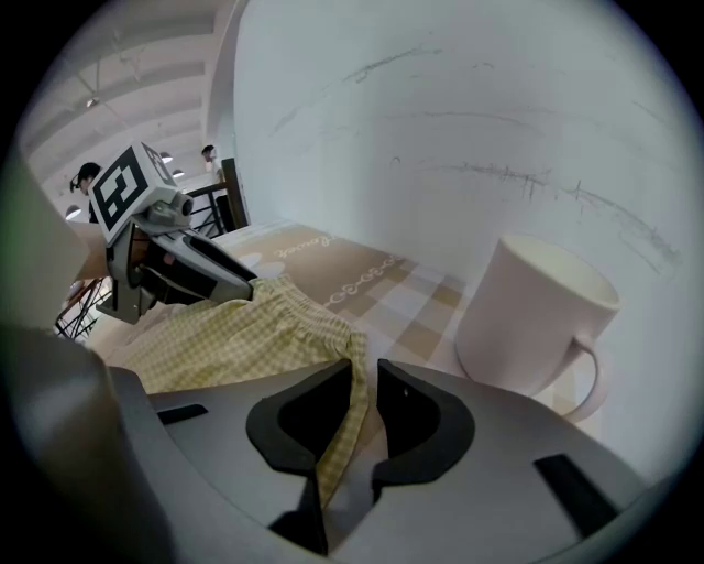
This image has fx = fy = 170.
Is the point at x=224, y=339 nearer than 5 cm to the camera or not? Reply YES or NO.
NO.

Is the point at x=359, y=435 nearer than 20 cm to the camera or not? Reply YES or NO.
YES.

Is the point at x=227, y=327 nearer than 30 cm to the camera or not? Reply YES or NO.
YES.

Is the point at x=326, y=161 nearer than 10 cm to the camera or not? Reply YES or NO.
NO.

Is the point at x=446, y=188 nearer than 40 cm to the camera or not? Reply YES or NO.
YES.

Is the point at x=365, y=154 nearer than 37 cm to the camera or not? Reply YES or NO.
YES.

